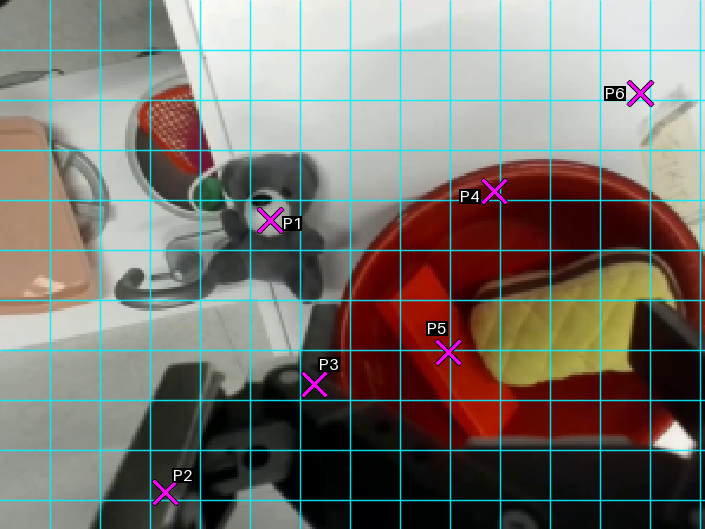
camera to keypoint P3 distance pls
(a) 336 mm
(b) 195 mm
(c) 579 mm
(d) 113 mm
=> (d)
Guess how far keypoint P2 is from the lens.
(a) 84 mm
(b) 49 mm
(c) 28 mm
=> (a)
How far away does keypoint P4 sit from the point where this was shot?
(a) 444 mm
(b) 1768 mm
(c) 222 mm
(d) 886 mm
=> (c)
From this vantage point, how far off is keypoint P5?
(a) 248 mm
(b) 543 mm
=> (a)
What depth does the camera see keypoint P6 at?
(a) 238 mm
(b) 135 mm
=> (a)
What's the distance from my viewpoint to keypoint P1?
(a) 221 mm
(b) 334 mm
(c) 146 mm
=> (a)
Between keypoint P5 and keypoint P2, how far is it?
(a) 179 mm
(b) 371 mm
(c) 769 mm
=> (a)
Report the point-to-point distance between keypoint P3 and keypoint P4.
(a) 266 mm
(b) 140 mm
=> (b)
